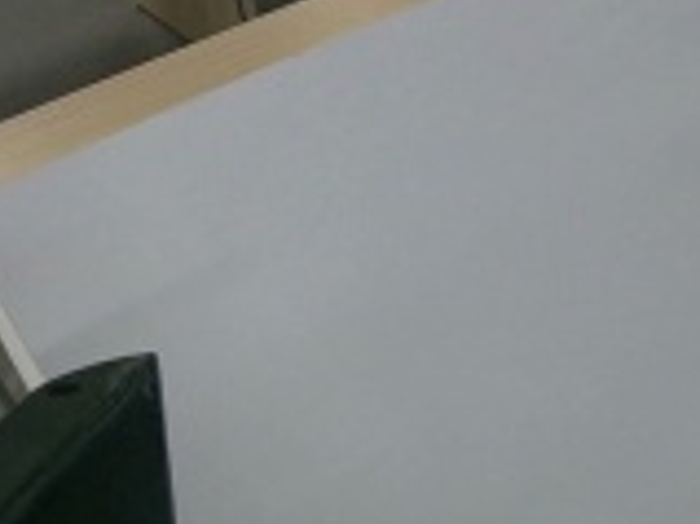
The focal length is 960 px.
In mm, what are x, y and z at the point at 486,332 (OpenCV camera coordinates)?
(43, 22, 292)

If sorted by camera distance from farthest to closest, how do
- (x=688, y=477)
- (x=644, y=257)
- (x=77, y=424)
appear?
1. (x=644, y=257)
2. (x=688, y=477)
3. (x=77, y=424)

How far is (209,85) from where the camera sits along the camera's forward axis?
49.8cm

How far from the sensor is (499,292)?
0.306 meters

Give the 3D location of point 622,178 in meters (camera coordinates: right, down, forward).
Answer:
(0.100, -0.030, 0.343)

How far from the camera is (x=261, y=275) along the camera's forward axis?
0.334 m

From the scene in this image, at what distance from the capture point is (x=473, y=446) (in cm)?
25.7

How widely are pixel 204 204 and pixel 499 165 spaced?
4.45 inches

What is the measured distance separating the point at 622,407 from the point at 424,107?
0.607 feet

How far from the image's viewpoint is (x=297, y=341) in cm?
30.4

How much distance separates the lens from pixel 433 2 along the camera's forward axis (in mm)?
485

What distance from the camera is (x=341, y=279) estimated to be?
32.5 centimetres

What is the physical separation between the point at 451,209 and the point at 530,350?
3.14 inches

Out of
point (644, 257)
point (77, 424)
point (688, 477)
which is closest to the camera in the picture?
point (77, 424)

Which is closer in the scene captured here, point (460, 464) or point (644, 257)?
point (460, 464)

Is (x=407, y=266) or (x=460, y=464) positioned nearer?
(x=460, y=464)

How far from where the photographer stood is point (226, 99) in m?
0.440

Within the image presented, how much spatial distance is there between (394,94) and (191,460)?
8.01 inches

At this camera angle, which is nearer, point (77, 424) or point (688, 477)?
point (77, 424)

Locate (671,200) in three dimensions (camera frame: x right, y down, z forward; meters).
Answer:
(0.113, -0.022, 0.327)

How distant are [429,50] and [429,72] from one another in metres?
0.020

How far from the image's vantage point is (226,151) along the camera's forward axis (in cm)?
40.3

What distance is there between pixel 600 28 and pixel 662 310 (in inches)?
7.62
